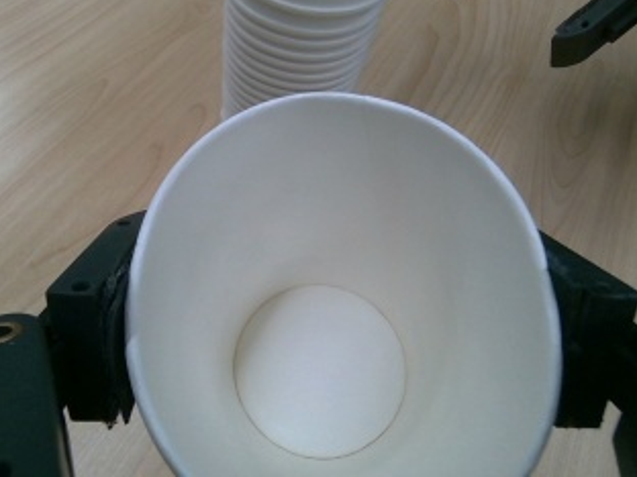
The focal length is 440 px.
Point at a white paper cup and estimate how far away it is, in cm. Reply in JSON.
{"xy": [344, 351], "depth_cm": 11.8}
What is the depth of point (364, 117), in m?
0.086
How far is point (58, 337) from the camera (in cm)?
6.8
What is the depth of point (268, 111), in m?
0.083
